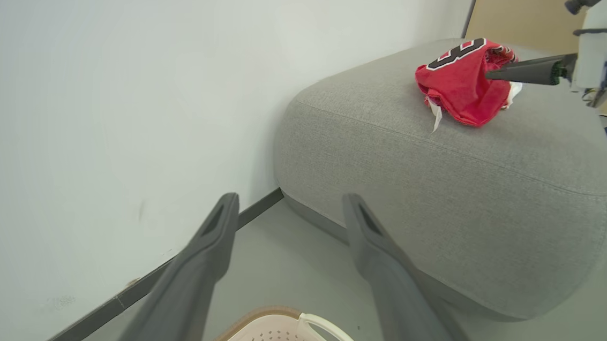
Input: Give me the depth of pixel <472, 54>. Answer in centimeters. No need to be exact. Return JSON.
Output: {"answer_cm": 37}
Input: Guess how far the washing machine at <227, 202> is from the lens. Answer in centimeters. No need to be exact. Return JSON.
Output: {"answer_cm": null}
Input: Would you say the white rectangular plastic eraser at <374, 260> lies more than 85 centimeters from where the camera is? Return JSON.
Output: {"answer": null}
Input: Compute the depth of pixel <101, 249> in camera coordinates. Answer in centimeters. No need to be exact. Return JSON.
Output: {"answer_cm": 42}
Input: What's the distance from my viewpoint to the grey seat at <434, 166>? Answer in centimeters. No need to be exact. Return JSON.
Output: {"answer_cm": 39}
